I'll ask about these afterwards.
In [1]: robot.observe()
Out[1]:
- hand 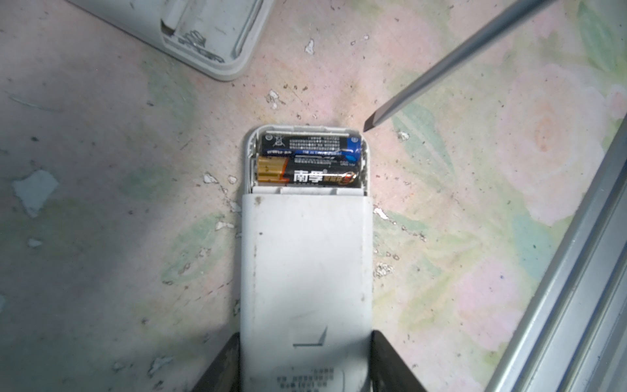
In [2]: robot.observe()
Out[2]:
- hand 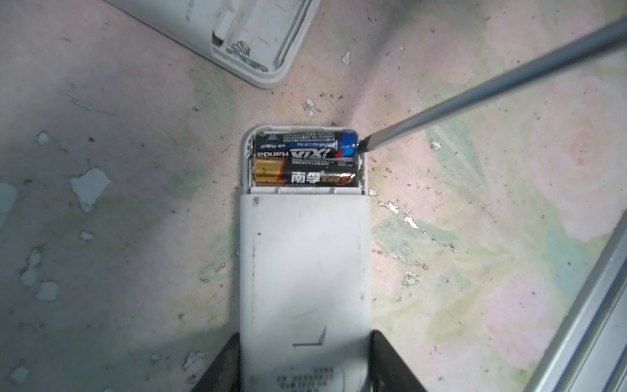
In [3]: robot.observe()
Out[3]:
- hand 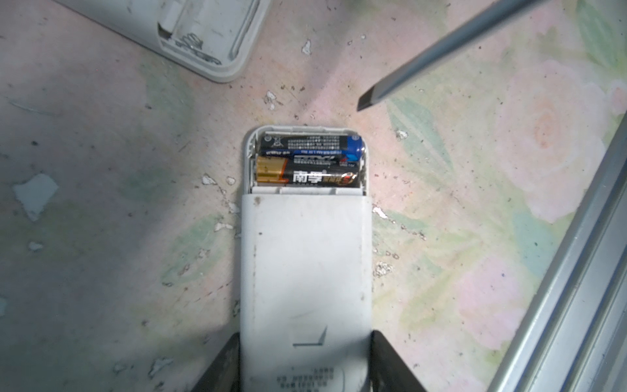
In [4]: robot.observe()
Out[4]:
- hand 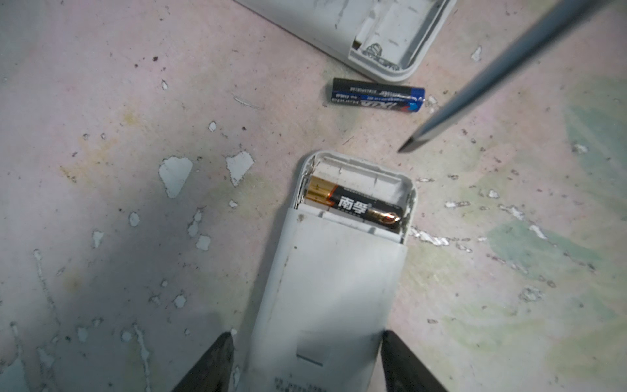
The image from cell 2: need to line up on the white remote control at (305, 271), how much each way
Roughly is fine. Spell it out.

right by zero centimetres; up by three centimetres

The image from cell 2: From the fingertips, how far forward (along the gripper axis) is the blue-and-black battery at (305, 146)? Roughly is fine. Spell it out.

three centimetres

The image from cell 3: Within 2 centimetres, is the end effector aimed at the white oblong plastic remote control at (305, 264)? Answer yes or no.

no

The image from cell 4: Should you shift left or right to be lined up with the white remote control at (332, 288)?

right

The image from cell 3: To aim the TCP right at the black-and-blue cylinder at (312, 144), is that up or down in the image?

up

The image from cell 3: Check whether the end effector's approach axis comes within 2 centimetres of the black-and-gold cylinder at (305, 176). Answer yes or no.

no

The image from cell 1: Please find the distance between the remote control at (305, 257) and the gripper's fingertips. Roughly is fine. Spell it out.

four centimetres

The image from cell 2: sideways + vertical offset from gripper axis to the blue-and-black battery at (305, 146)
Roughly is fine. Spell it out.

right by zero centimetres; up by seven centimetres

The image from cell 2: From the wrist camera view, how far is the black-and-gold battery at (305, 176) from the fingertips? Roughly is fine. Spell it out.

seven centimetres

